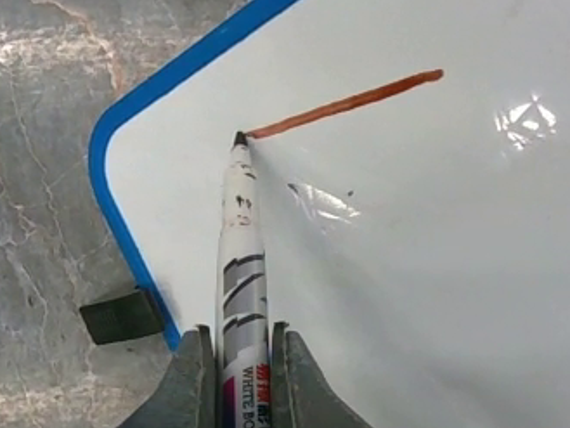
From the lens, the spot at (349, 205) is about 17.6 cm away.
Of the spot at (560, 125) and the spot at (359, 363), the camera is farther from the spot at (359, 363).
The estimated distance from the spot at (305, 188) to the spot at (359, 363) is 4.6 cm.
Seen from the camera, the spot at (541, 110) lies at a depth of 14.7 cm.
distance from the spot at (259, 335) to the spot at (560, 125) is roughly 7.0 cm
Depth-wise, the spot at (305, 188) exceeds the spot at (555, 21) by 4.0 cm.
In this image, the depth of the spot at (259, 335) is roughly 13.3 cm.
